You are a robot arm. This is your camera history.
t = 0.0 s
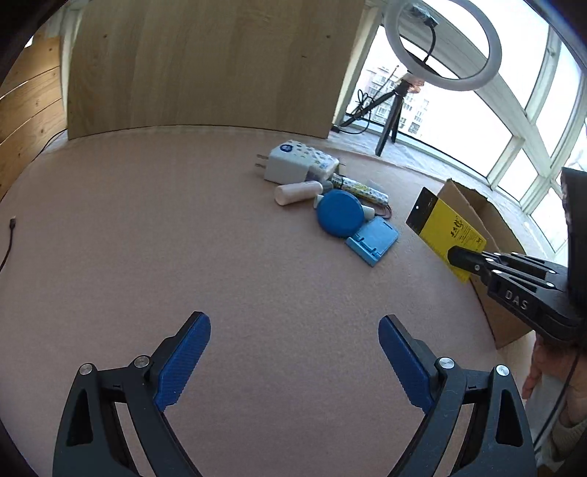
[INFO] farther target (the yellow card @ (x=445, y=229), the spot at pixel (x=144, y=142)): The spot at pixel (x=144, y=142).
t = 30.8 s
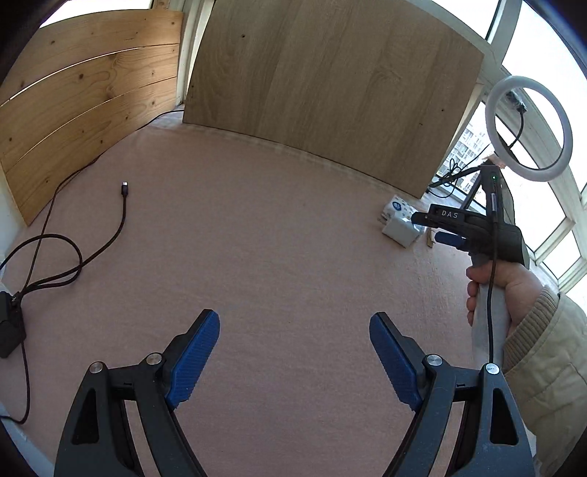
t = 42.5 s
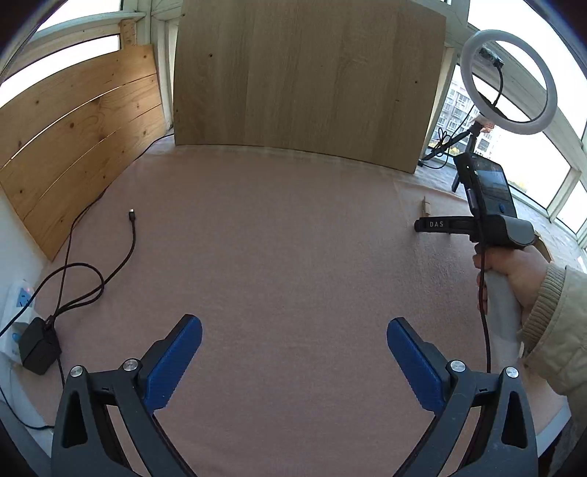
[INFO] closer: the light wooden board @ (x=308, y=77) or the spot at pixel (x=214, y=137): The light wooden board @ (x=308, y=77).
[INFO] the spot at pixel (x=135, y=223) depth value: 26.9 cm.
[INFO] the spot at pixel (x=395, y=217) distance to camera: 32.9 cm.
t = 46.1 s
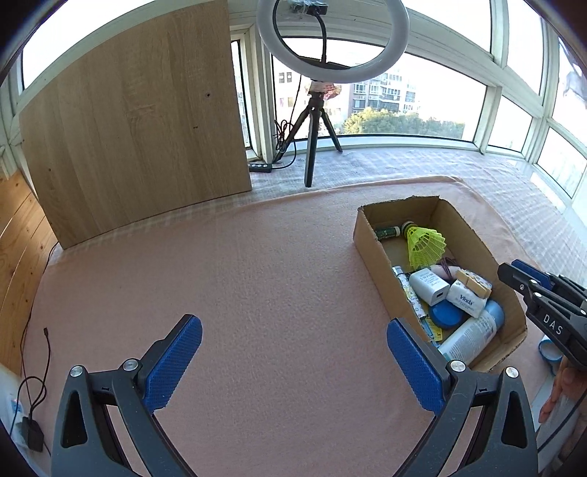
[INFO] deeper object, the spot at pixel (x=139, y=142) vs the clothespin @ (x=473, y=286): The spot at pixel (x=139, y=142).
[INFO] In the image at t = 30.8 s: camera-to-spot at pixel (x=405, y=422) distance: 15.2 cm.
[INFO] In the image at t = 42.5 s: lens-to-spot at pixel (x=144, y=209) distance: 28.9 cm.
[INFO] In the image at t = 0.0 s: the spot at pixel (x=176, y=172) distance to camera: 22.7 cm.
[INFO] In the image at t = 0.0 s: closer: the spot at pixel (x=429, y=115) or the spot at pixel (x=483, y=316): The spot at pixel (x=483, y=316).
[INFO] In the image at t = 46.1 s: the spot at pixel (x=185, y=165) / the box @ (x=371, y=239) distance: 34.9 cm.
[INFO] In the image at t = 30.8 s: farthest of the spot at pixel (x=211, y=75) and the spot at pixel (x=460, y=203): The spot at pixel (x=460, y=203).
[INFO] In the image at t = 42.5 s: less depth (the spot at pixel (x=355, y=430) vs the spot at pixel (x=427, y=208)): The spot at pixel (x=355, y=430).
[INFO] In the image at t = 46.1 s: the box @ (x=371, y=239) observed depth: 26.6 cm.
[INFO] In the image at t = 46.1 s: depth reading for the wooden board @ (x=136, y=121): 28.6 cm.
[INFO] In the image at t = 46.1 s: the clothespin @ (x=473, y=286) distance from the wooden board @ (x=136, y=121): 58.1 cm.
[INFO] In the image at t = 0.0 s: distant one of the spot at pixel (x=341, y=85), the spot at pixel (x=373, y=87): The spot at pixel (x=373, y=87).
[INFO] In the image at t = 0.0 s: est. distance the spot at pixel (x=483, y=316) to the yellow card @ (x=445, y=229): 14.3 cm.
